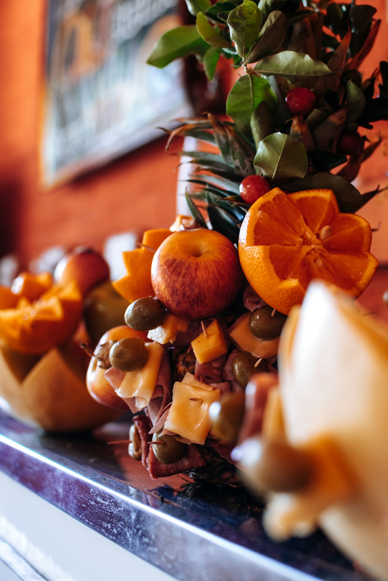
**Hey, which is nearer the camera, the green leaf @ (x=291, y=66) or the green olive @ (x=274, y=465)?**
The green olive

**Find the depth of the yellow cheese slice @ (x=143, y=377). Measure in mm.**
About 443 millimetres

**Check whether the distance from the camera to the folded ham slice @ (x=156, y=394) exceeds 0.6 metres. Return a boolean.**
False

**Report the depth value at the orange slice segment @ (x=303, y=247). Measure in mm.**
About 438 millimetres

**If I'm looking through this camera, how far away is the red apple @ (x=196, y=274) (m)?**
About 0.43 metres

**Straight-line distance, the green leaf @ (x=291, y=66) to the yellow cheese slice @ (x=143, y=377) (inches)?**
About 8 inches

